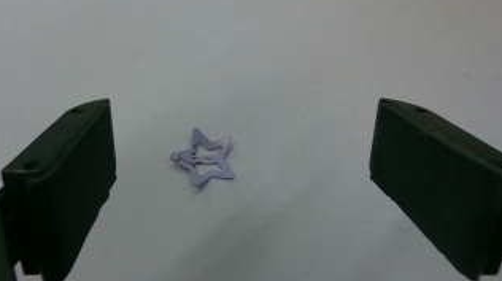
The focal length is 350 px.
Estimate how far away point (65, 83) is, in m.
0.22
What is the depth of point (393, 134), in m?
0.09
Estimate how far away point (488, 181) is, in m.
0.06
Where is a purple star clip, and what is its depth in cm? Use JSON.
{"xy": [185, 157], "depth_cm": 17.1}
